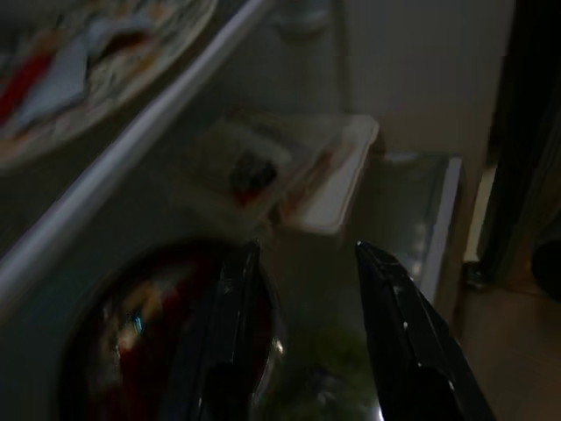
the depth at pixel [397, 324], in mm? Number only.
76
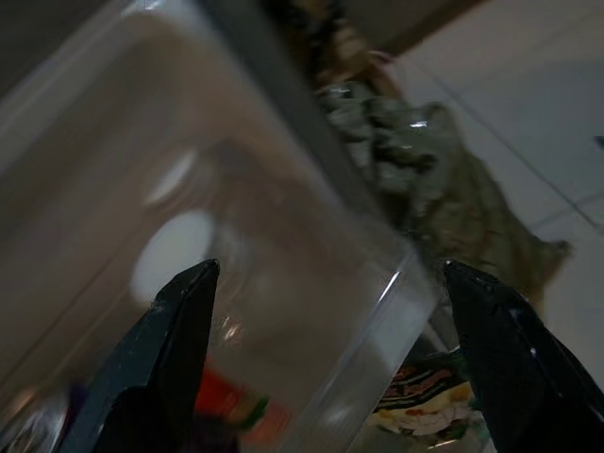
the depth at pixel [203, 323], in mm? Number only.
95
